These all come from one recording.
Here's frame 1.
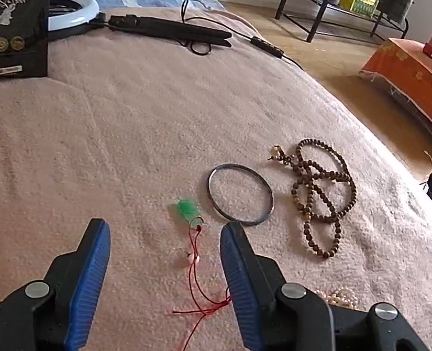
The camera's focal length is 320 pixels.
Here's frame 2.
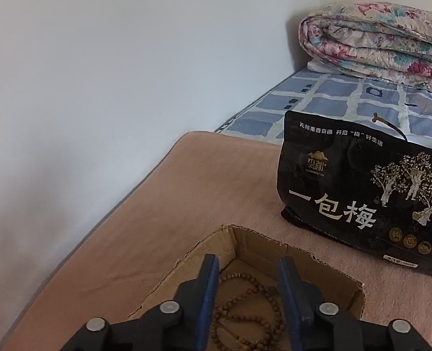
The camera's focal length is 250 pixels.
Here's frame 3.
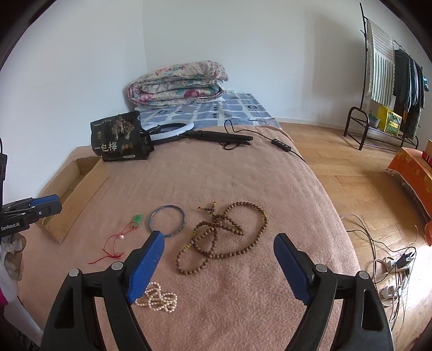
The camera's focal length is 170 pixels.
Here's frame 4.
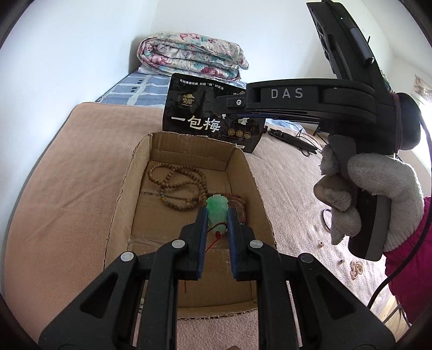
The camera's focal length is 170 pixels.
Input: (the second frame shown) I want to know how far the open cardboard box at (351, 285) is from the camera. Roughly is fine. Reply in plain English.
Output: Measured from the camera, the open cardboard box at (351, 285) is 18 cm away.
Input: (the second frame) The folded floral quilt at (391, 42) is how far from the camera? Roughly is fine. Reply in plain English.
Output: The distance from the camera to the folded floral quilt at (391, 42) is 64 cm.
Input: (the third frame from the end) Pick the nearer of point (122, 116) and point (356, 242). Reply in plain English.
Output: Comparing point (122, 116) and point (356, 242), the smaller distance from the camera belongs to point (356, 242).
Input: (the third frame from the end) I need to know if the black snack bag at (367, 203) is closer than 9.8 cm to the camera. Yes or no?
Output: no
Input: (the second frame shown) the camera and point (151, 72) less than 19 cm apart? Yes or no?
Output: no
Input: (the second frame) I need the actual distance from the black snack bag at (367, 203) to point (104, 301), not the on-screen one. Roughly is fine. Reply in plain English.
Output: Measured in 3D, the distance from the black snack bag at (367, 203) to point (104, 301) is 36 cm.
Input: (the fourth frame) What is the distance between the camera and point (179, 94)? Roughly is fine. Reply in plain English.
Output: Measured from the camera, point (179, 94) is 32 cm away.
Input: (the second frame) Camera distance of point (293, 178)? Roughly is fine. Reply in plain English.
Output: From the lens, point (293, 178) is about 29 cm away.
